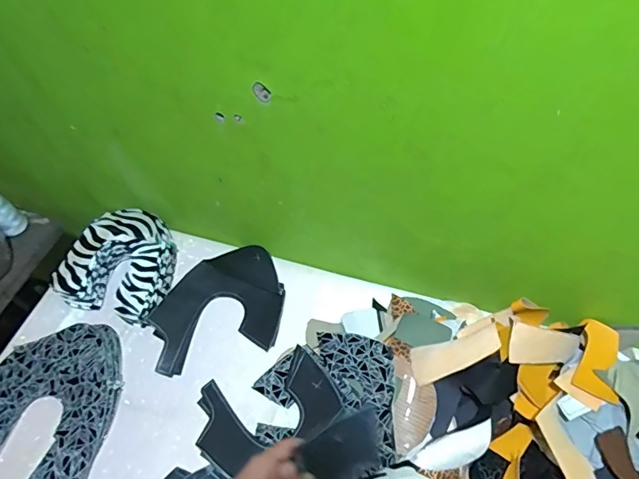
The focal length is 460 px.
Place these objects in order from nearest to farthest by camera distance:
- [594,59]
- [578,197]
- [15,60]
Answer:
[594,59] < [578,197] < [15,60]

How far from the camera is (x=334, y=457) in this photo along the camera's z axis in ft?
1.547

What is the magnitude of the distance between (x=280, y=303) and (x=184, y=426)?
21.5 centimetres

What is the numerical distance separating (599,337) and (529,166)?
289 millimetres

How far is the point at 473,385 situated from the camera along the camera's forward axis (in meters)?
0.562

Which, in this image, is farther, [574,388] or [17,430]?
[17,430]

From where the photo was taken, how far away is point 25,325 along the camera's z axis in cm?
70.6

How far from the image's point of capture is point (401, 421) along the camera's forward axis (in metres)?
0.582

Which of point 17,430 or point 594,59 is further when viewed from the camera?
point 17,430

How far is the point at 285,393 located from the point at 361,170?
326 mm

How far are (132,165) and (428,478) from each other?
57.8 cm

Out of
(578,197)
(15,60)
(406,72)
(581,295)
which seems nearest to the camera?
(406,72)

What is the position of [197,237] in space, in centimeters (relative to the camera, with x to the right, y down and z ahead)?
(-21.0, -0.3, 78.8)

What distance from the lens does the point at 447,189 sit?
0.508m

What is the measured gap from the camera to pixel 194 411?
2.058ft

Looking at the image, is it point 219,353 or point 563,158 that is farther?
point 219,353

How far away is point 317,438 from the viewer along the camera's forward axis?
1.566ft

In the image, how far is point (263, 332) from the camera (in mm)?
684

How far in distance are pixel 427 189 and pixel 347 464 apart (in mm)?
306

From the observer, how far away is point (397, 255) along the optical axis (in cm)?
63.8

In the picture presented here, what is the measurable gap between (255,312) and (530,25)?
52.4 centimetres

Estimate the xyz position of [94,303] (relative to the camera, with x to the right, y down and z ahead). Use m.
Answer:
(-0.350, 0.099, 0.714)

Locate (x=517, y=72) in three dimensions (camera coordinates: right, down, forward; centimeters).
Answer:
(16.3, -13.8, 37.4)
